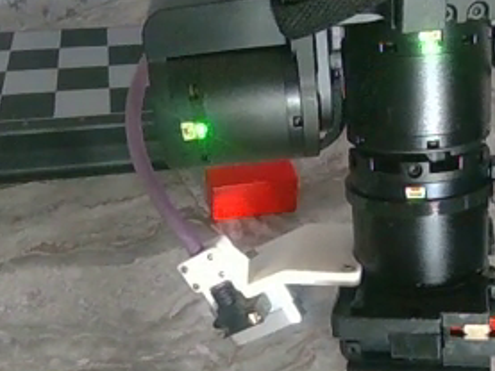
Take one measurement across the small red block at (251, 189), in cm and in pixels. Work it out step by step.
Physical size: about 6.2 cm
Opposite edges: (207, 195), (297, 184)
Size in the image = sqrt((297 - 207)^2 + (195 - 184)^2) = 91 px
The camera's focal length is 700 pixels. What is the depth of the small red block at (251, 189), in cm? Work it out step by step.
Depth = focal length * physical size / size in the image = 700 * 6.2 / 91 = 47.7 cm
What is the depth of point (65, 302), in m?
0.417
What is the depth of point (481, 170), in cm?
25.5
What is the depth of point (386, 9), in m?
0.223
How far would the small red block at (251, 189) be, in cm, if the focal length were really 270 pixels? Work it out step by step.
Depth = focal length * physical size / size in the image = 270 * 6.2 / 91 = 18.4 cm
